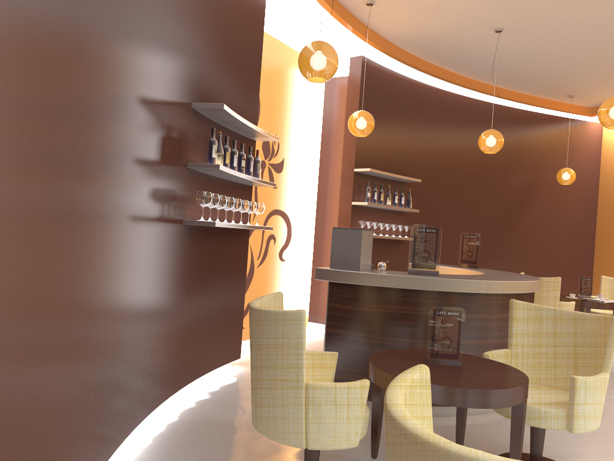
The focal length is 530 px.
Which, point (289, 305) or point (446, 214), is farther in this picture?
point (446, 214)

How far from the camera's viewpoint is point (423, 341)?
4166 millimetres

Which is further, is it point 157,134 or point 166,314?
point 166,314

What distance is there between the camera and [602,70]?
7636 mm

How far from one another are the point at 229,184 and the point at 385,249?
11.7ft

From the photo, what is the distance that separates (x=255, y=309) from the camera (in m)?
2.68

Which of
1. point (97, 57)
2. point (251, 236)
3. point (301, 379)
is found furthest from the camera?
point (251, 236)

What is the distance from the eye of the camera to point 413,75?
811cm

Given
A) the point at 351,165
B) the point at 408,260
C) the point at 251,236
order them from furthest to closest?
the point at 408,260 > the point at 351,165 > the point at 251,236

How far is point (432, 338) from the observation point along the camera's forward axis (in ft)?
9.94

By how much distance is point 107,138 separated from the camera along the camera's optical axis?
2419 mm

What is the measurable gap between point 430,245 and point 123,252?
8.29 ft

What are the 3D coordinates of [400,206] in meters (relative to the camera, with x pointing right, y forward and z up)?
(1.36, 7.73, 0.35)

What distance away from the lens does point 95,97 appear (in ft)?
7.19

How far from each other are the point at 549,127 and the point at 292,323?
8.63 m

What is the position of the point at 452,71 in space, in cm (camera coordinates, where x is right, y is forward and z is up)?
(223, 814, 244)

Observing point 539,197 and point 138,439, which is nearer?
point 138,439

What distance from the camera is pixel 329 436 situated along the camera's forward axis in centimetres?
253

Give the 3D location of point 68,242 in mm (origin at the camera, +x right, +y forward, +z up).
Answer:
(-882, 1967, -43)

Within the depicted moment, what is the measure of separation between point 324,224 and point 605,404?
4469 mm

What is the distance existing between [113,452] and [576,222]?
30.3 feet

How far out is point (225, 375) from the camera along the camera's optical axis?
4.95 metres

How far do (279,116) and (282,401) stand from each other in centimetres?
491
